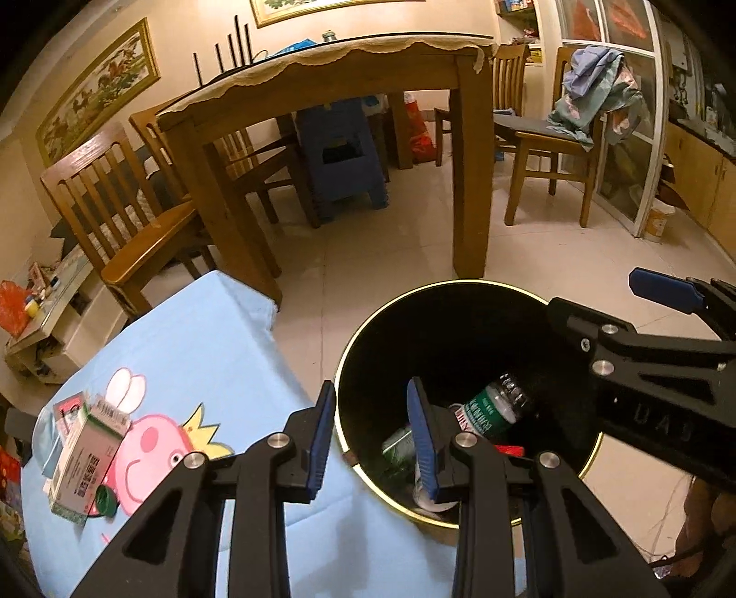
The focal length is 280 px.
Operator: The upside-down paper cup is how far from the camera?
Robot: I can't answer that: there isn't an upside-down paper cup in the photo.
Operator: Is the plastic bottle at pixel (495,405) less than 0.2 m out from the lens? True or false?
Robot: False.
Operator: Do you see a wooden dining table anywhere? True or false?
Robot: True.
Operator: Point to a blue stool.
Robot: (341,157)
